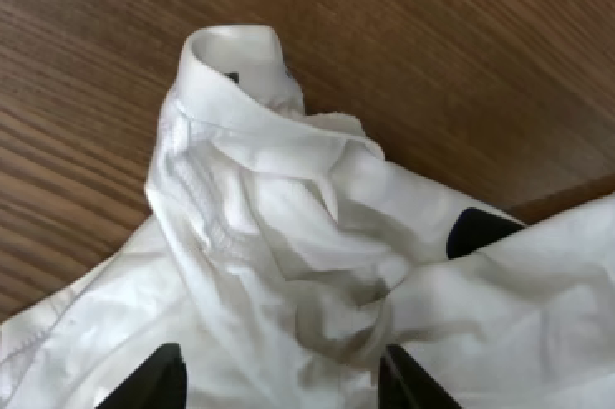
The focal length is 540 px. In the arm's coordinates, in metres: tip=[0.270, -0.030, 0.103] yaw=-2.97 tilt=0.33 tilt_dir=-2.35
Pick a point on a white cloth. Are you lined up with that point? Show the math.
White cloth: at (282, 270)
Spot straight below the gripper: (209, 211)
Error right in the image ≈ 0.028 m
Error up in the image ≈ -0.028 m
Image right, in the arm's axes = (cos(yaw), sin(yaw)) = (cos(-2.97), sin(-2.97)) = (-0.985, -0.171)
Image up, in the arm's axes = (-sin(yaw), cos(yaw)) = (0.171, -0.985)
Move = error right · image right + error up · image up = 0.028 · (-0.985, -0.171) + (-0.028) · (0.171, -0.985) = (-0.032, 0.023) m
Goal = tip + move = (0.270, -0.030) + (-0.032, 0.023) = (0.238, -0.007) m
Length of the move = √((-0.032)² + 0.023²) = 0.039 m
Lined up (within 0.02 m)? 0.039 ≥ 0.02, so no
